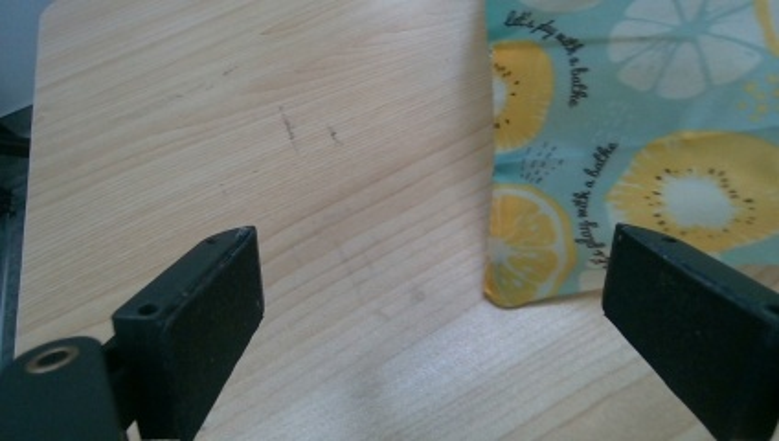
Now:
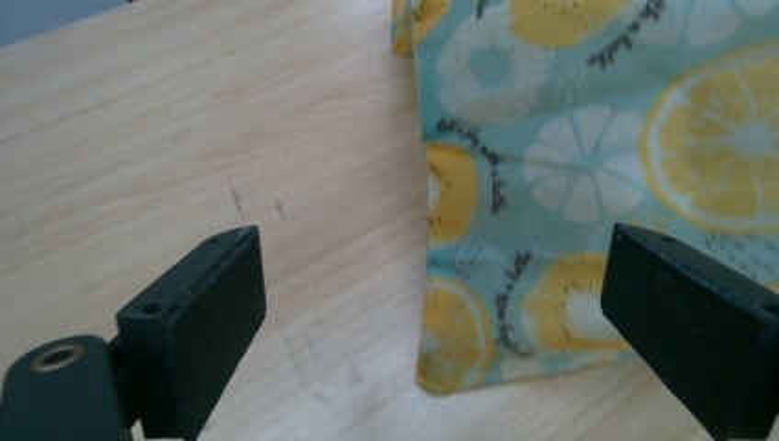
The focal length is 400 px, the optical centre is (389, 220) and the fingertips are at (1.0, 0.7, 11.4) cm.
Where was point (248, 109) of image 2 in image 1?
[299, 44]
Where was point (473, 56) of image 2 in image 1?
out of view
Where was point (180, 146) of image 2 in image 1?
[231, 80]
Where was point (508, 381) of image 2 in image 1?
[585, 293]
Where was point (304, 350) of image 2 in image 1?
[362, 268]
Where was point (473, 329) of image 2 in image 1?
[549, 232]
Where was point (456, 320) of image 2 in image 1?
[529, 224]
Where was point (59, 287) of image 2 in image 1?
[117, 209]
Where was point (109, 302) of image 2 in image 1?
[165, 221]
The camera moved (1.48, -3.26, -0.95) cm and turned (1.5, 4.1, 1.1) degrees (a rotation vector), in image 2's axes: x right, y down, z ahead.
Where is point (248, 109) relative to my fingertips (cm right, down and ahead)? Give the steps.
Same point in image 1: (299, 44)
Lens distortion: small
Without the rotation = (299, 44) rotated by (-1.5, -4.1, -1.1) degrees = (266, 55)
Parallax in y = 55 - 109 = -54 px
Pixels from centre = 55 - 220 = -165 px
Depth = (focal length * move down - pixels from centre * move ahead) / parallax = (400 * (-3.26) - (-165) * (-0.95)) / (-54) = (-1304 - 156.75) / (-54) = -1460.75 / (-54) = 27.1 cm
Right of the camera = (x - centre x) * depth / focal length = (248 - 389) * 27.1 / 400 = -9.6 cm
Down from the camera = (y - centre y) * depth / focal length = (109 - 220) * 27.1 / 400 = -7.5 cm
Offset = (right, down, depth) - fingertips = (-9.6, -7.5, 27.1) - (1.0, 0.7, 11.4) = (-10.6, -8.2, 15.7) cm
Between the fingers? no
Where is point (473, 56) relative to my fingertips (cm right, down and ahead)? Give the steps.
Same point in image 1: out of view, so can't triangulate
Depth ≈ 17.2 cm
Right of the camera = (x - centre x) * depth / focal length = (473 - 389) * 17.2 / 400 = 3.6 cm
Down from the camera = (y - centre y) * depth / focal length = (56 - 220) * 17.2 / 400 = -7.1 cm
Offset = (right, down, depth) - fingertips = (3.6, -7.1, 17.2) - (1.0, 0.7, 11.4) = (2.6, -7.8, 5.8) cm
Between the fingers? no
